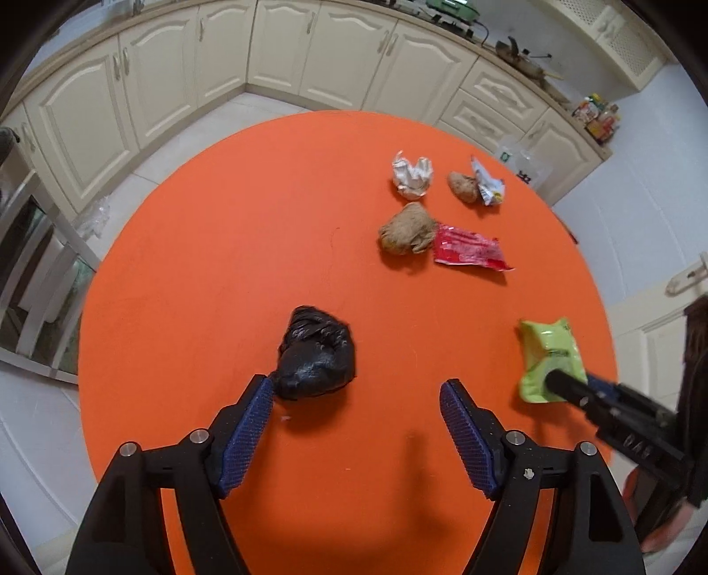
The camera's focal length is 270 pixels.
Is pixel [186, 224] less than 40 centimeters out from the lens?

Yes

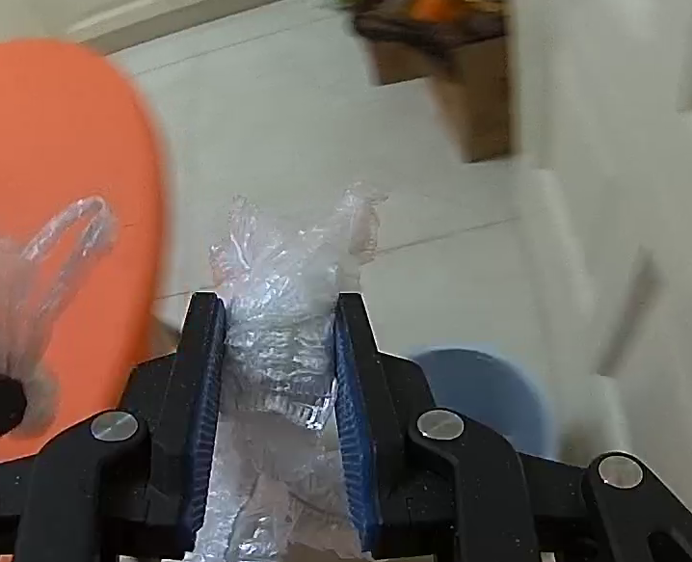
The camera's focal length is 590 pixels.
Is pixel [135, 525] less than 14 centimeters out from the lens?

Yes

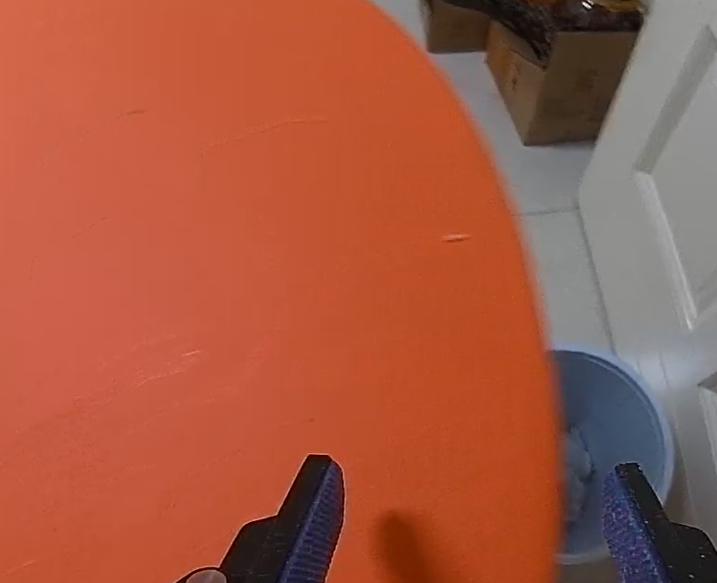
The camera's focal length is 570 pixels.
Is pixel [282, 308] less than 9.3 centimeters out from the lens?

No

